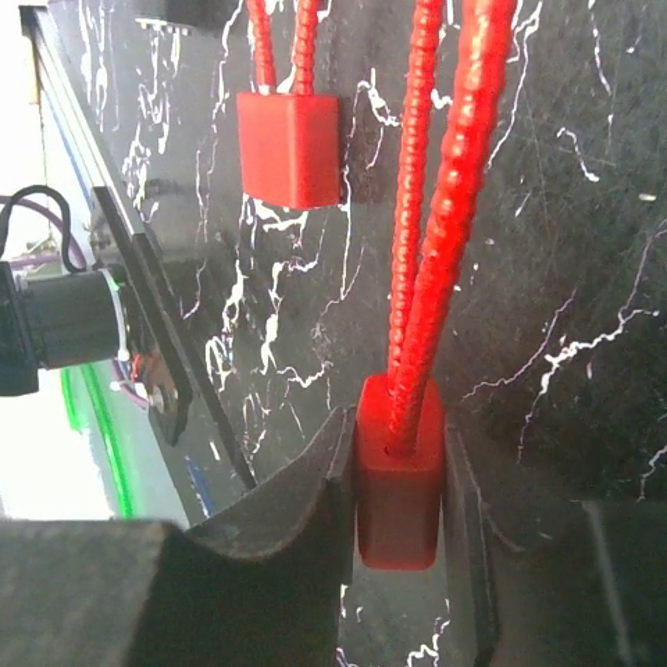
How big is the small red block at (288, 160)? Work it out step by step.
Actual size ≈ 3.0 cm
Edge pixels: (286, 94), (290, 207)
Size in the image = √((290 - 286)² + (207 - 94)²) = 113 px
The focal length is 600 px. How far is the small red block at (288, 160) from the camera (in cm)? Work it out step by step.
Depth = focal length · actual size / size in the image = 600 · 3.0 / 113 = 15.9 cm
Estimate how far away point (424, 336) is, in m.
0.093
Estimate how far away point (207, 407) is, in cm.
34.1
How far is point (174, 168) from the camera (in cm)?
30.2
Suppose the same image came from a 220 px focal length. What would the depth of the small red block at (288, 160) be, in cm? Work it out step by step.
Depth = focal length · actual size / size in the image = 220 · 3.0 / 113 = 5.8 cm
